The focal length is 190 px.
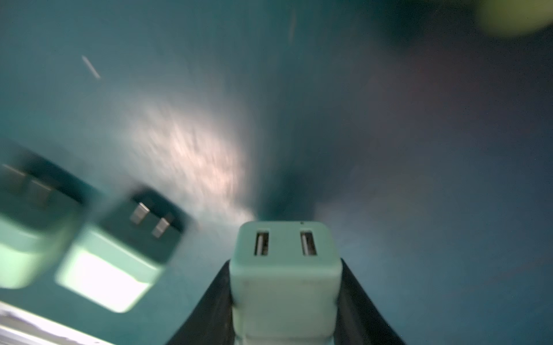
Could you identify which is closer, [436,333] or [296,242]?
[296,242]

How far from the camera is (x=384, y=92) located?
10.2 centimetres

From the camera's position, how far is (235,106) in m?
0.102

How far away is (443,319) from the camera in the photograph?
0.508 feet

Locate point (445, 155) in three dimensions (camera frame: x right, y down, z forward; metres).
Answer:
(0.100, -0.007, 0.114)

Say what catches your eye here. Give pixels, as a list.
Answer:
- mint green plug (283, 286)

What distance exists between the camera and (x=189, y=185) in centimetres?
11.5

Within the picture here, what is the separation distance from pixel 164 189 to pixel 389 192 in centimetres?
13.7

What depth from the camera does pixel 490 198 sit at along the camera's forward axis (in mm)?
123

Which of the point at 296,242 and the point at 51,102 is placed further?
the point at 51,102

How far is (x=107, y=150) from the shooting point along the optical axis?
0.107 metres

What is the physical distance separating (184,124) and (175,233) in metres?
0.062

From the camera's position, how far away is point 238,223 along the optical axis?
0.404 ft

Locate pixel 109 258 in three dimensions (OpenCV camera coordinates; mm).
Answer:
(-80, 41, 94)

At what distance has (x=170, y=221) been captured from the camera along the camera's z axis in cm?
12.1

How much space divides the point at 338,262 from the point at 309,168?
54 mm

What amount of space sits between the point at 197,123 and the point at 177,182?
0.036 m

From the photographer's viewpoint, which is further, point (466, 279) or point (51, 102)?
point (466, 279)
